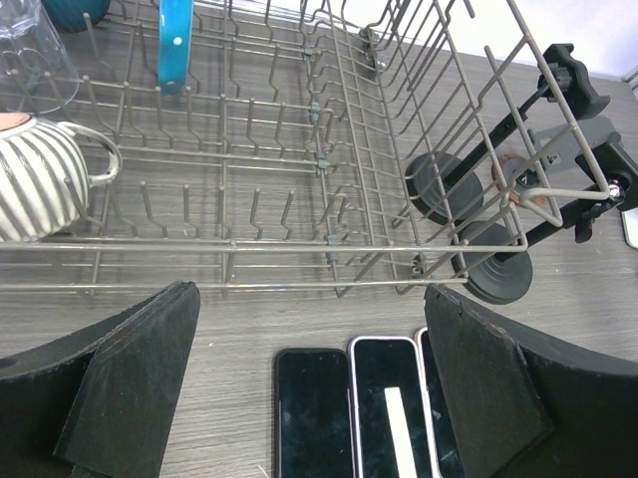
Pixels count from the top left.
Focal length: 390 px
(1) What distance separates the surface at (347, 49) from the surface at (175, 64)?
1) 85 cm
2) 53 cm
3) 33 cm
4) 137 cm
Solution: 3)
(2) Tell me the distance between the surface at (360, 74) and the surface at (148, 348).
1) 94 cm
2) 56 cm
Solution: 2)
(3) In this image, which is closer: the surface at (594, 244) or the surface at (454, 342)?
1) the surface at (594, 244)
2) the surface at (454, 342)
Solution: 2)
(4) Distance of the surface at (148, 348) from the lens?
1) 18 cm
2) 10 cm
Solution: 2)
(5) Less than 130 cm from the camera: is that where the surface at (347, 49) is?
1) No
2) Yes
Solution: 2)
